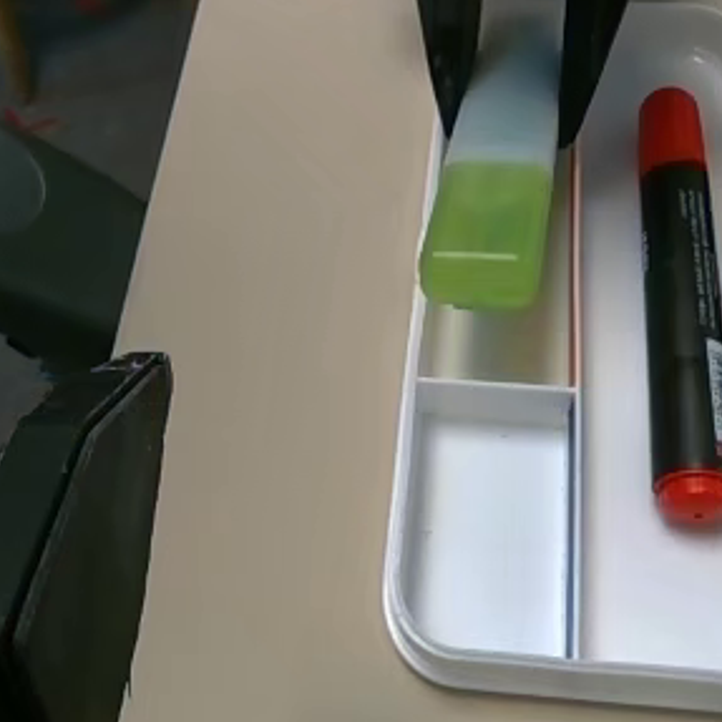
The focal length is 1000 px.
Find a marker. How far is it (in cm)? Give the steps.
Location: (690, 433)
Edges: (646, 307), (719, 304)
Span in the image = sqrt((719 - 646)**2 + (307 - 304)**2) = 73 px
True span ~ 1.6 cm
Depth = focal length * true span / span in the image = 1000 * 1.6 / 73 = 21.9 cm
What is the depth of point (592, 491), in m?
0.220
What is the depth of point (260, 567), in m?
0.214
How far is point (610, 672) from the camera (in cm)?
18.9
